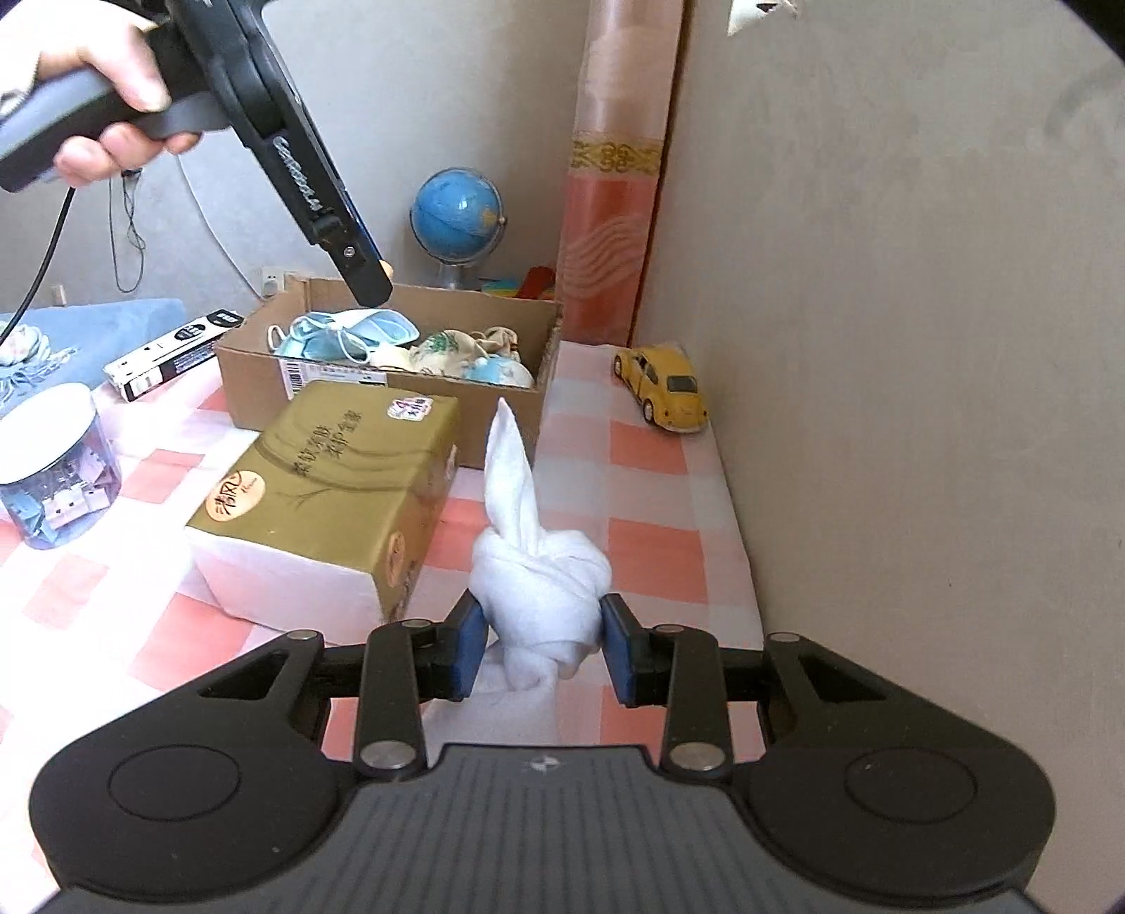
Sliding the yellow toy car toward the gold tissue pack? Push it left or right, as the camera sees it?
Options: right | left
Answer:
left
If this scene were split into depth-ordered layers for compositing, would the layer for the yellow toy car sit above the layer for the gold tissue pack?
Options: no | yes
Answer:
no
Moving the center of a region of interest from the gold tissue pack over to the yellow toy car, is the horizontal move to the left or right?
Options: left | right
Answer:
right
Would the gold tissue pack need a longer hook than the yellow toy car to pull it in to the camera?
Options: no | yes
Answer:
no
